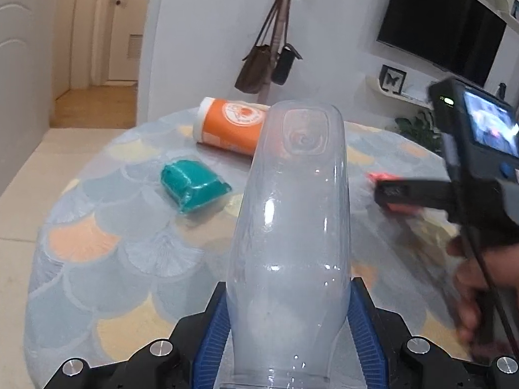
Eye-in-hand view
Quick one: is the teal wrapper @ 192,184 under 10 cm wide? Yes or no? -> Yes.
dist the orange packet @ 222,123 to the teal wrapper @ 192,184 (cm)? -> About 9.7 cm, straight-line.
